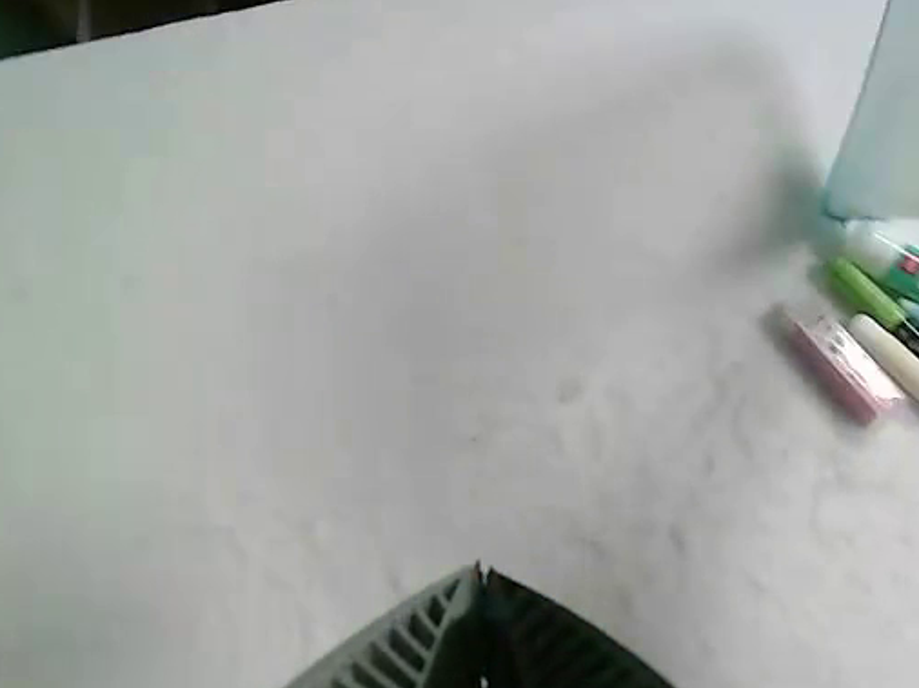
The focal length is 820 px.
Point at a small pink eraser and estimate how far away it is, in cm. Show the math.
Pixel: (847, 369)
Edges: (790, 307), (883, 411)
Size in the image = √((883 − 790)² + (411 − 307)²) = 140 px
Physical size ≈ 6.0 cm
Depth = focal length × physical size ÷ size in the image = 820 × 6.0 ÷ 140 = 35.1 cm
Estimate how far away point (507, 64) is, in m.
0.424
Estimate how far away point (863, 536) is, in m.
0.329
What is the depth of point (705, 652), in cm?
31.7
